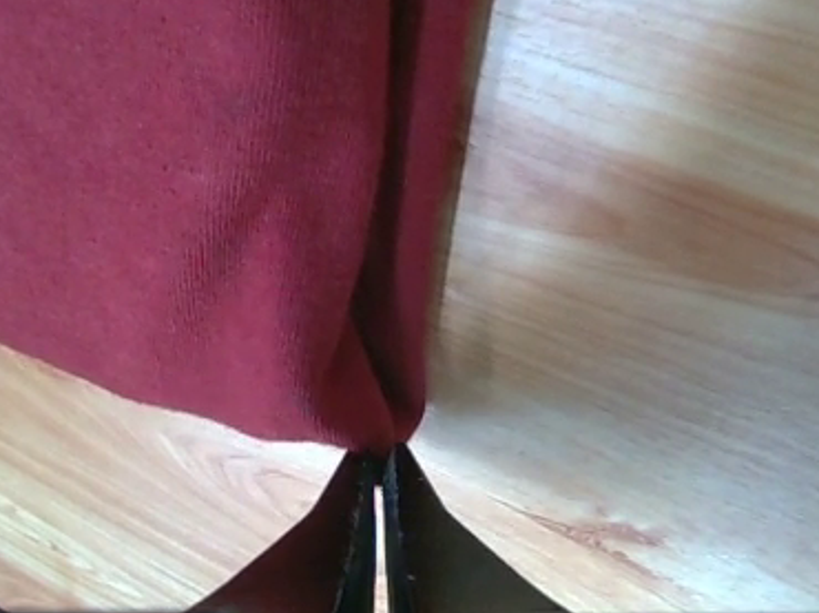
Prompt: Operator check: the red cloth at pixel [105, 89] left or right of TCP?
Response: Left

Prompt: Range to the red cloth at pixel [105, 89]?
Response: 4.7 inches

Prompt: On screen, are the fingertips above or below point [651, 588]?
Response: Above

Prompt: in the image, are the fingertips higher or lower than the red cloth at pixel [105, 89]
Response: Lower

